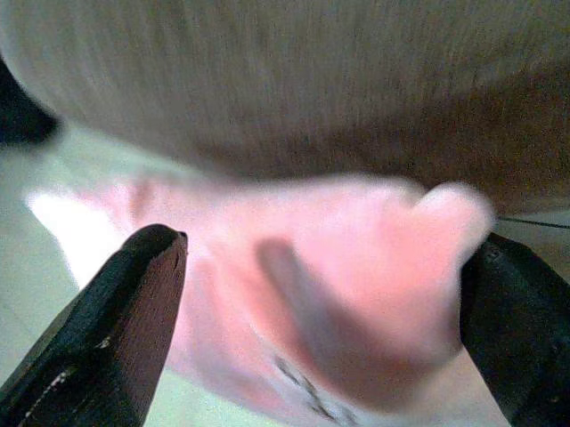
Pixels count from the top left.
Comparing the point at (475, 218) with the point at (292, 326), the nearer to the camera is the point at (475, 218).
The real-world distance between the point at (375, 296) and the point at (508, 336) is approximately 0.028 m.
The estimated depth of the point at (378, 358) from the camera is 0.094 m.
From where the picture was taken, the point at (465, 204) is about 0.080 m away.
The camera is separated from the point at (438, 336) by 0.084 m.
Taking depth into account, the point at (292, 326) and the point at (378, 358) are 0.030 m apart.
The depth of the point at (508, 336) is 0.073 m.
